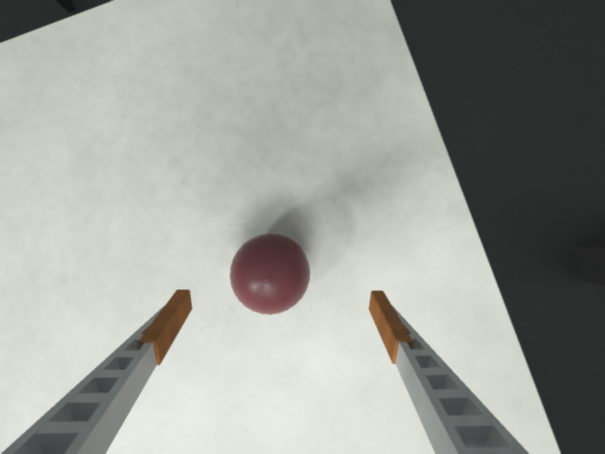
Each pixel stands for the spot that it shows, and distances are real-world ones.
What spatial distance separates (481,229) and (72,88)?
1325 mm

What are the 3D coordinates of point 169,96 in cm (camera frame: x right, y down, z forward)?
(-12.3, -12.1, 24.5)

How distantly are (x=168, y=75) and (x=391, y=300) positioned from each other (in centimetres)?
29.6

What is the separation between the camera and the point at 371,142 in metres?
0.248

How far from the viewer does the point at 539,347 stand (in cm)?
113.6

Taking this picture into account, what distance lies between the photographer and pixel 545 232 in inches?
44.58

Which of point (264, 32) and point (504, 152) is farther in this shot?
point (504, 152)

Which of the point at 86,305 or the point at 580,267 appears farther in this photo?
the point at 580,267

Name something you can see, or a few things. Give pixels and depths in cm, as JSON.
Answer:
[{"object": "ball", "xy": [269, 273], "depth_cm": 18.4}]

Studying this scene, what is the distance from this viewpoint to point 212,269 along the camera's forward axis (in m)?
0.247

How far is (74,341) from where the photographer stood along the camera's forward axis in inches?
9.69

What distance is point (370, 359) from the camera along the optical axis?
0.819 ft

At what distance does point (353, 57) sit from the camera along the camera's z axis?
0.810 feet

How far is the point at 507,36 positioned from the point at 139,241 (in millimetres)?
1577

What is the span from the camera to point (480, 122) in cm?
112.5

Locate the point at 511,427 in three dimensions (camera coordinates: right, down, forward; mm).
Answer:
(200, 191, 252)

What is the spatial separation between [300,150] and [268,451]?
28.4 centimetres
